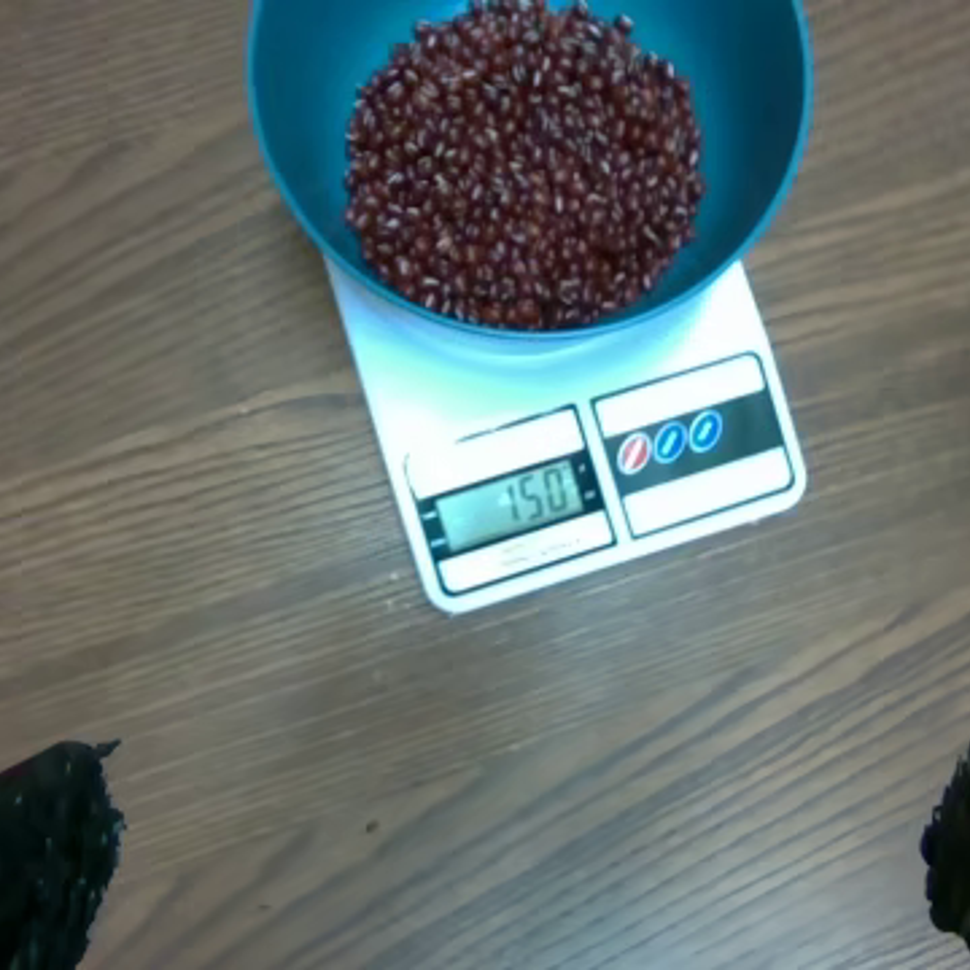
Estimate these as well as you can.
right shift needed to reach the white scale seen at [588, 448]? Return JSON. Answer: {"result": true}
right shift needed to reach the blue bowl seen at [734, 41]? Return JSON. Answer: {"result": true}
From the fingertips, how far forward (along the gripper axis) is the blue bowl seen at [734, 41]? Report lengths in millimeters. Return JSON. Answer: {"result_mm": 264}
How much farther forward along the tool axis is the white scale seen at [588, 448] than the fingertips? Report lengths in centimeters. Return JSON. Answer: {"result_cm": 23.5}
